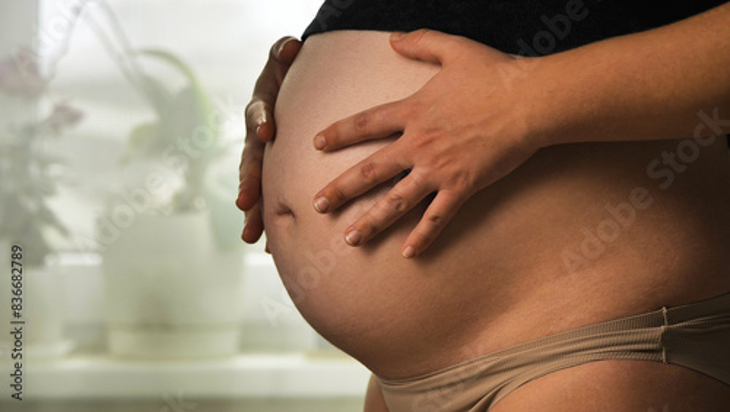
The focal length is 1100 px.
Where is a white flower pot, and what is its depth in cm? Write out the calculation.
Position in the image: (171, 290)
Edges: (145, 215), (196, 357)
Apparent span = √((196 - 145)² + (357 - 215)²) = 151 px
True span ≈ 17.0 cm
Distance from the camera = focal length · true span / apparent span = 1100 · 17.0 / 151 = 123.8 cm
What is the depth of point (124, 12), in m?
1.251
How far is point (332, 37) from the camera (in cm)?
72.4
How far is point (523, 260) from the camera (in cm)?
62.6
